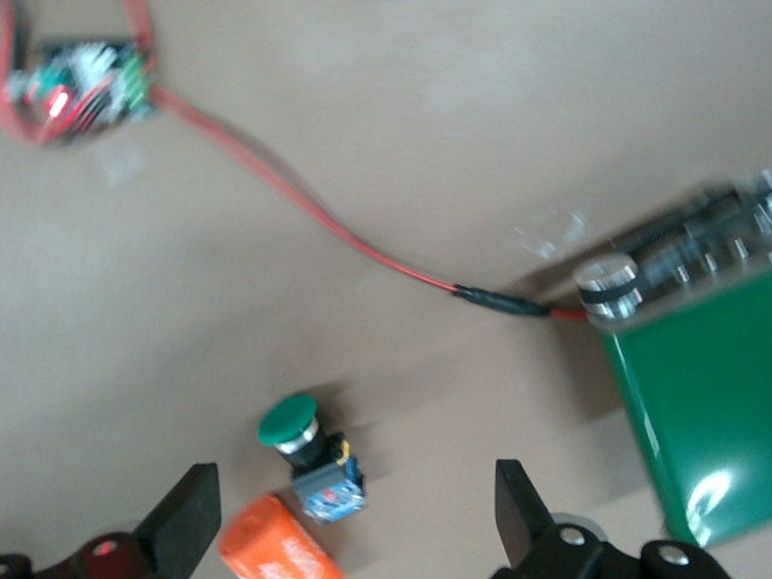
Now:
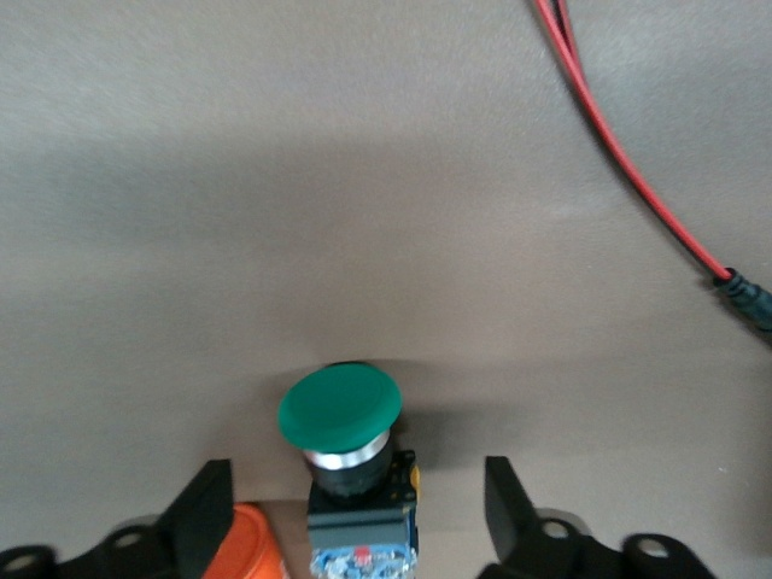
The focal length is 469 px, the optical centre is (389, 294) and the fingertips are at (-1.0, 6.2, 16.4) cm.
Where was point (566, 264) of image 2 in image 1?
[376, 309]
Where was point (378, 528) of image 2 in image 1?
[328, 476]
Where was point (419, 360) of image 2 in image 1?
[325, 382]
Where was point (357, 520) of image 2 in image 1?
[316, 475]
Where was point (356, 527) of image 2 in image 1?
[317, 479]
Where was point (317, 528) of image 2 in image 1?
[297, 487]
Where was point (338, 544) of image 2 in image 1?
[311, 492]
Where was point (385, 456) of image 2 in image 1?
[319, 437]
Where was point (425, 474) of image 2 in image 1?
[358, 444]
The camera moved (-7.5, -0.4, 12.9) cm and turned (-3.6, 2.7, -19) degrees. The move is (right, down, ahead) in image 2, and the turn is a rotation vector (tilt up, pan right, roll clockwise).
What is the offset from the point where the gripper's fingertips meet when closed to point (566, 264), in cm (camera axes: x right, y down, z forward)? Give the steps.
Match in image 1: (376, 309)
Lens distortion: small
Without the rotation = (376, 309) rotated by (3.6, -2.7, 19) degrees = (355, 271)
Shift in x = 355 - 566 = -211 px
Pixels from centre = 355 - 389 = -34 px
Depth = (focal length · move right - pixels from centre · move ahead) / shift = (469 · (-7.5) - (-34) · 12.9) / (-211) = (-3517.5 - (-438.6)) / (-211) = -3078.9 / (-211) = 14.6 cm
Right of the camera = (x - centre x) · depth / focal length = (566 - 389) · 14.6 / 469 = 5.5 cm
Down from the camera = (y - centre y) · depth / focal length = (264 - 294) · 14.6 / 469 = -0.9 cm
Offset = (right, down, depth) - fingertips = (5.5, -0.9, 14.6) - (-1.0, 6.2, 16.4) = (6.5, -7.1, -1.8) cm
Between the fingers? no
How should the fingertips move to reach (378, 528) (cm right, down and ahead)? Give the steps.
Match in image 1: (328, 476)
Lens distortion: small
Without the rotation = (328, 476) rotated by (3.6, -2.7, 19) degrees = (256, 412)
Shift in x = 256 - 378 = -122 px
Pixels from centre = 256 - 389 = -133 px
Depth = (focal length · move right - pixels from centre · move ahead) / shift = (469 · (-7.5) - (-133) · 12.9) / (-122) = (-3517.5 - (-1715.7)) / (-122) = -1801.8 / (-122) = 14.8 cm
Right of the camera = (x - centre x) · depth / focal length = (378 - 389) · 14.8 / 469 = -0.3 cm
Down from the camera = (y - centre y) · depth / focal length = (528 - 294) · 14.8 / 469 = 7.4 cm
Offset = (right, down, depth) - fingertips = (-0.3, 7.4, 14.8) - (-1.0, 6.2, 16.4) = (0.7, 1.2, -1.6) cm
Between the fingers? maybe
